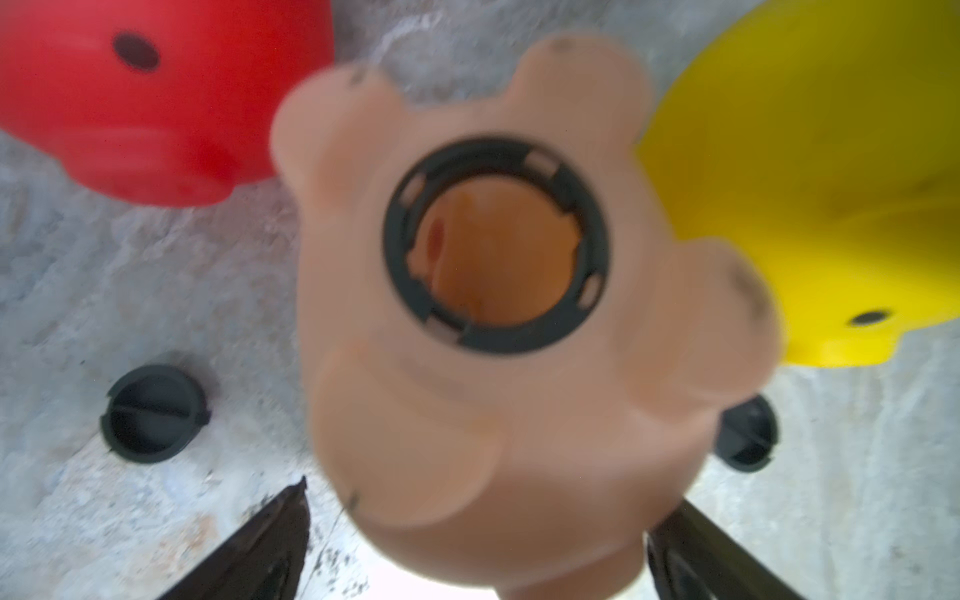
Question: If the end effector should aim straight at the red pig, what in-plane move is needed, in millimeters?
Answer: Left: 76mm, then up: 95mm

Question: The red pig — depth, in millimeters?
Answer: 78mm

